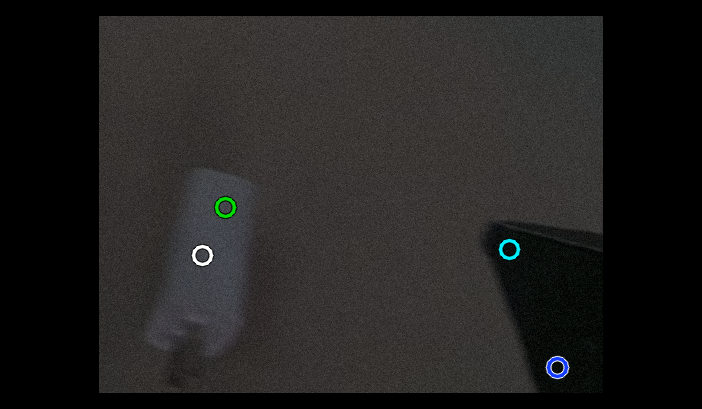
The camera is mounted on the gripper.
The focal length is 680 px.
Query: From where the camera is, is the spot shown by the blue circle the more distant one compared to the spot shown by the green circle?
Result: No.
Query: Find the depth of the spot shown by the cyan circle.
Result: That's 10.3 cm.
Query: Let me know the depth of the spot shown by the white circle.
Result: I'd estimate 19.4 cm.
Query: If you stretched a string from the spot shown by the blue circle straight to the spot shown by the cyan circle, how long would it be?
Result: 1.9 cm or so.
